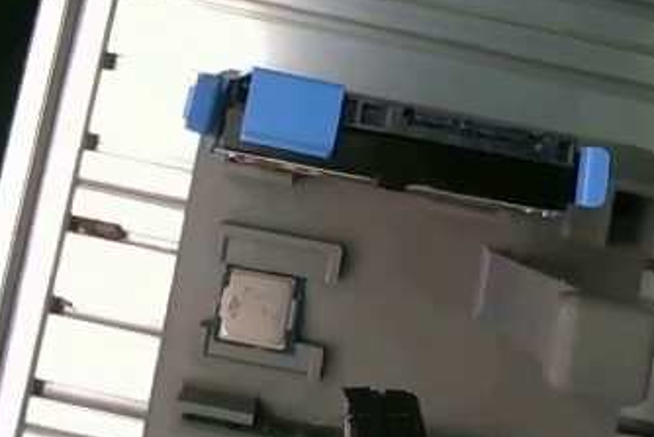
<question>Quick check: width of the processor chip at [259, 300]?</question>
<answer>1.4in</answer>
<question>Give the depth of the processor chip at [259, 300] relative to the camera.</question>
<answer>14.0in</answer>
